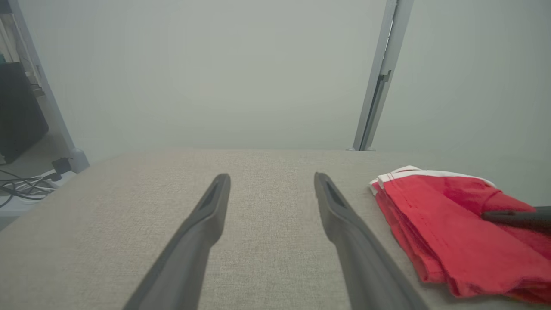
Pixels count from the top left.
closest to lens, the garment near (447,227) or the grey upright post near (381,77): the garment
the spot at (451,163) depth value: 41.5 cm
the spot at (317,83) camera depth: 65.2 cm
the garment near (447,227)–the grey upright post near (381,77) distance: 58.0 cm
